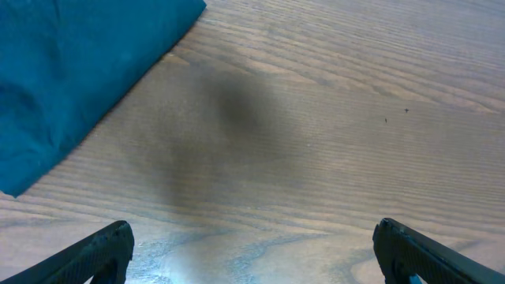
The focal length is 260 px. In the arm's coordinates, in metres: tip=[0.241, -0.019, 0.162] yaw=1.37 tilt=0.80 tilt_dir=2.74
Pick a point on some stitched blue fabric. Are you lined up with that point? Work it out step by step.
Stitched blue fabric: at (81, 46)
Spot straight below the gripper: (217, 228)
Offset right in the image ~ -0.143 m
Offset up in the image ~ 0.165 m
Image right, in the arm's axes = (cos(yaw), sin(yaw)) = (cos(1.37), sin(1.37)) = (0.199, 0.980)
Image up, in the arm's axes = (-sin(yaw), cos(yaw)) = (-0.980, 0.199)
Move = offset right * image right + offset up * image up = -0.143 * (0.199, 0.980) + 0.165 * (-0.980, 0.199) = (-0.190, -0.107) m
Target = tip + move = (0.241, -0.019) + (-0.190, -0.107) = (0.051, -0.126) m
Distance to move = sqrt((-0.190)**2 + (-0.107)**2) = 0.218 m
Lined up (within 0.02 m)? 0.218 >= 0.02, so no
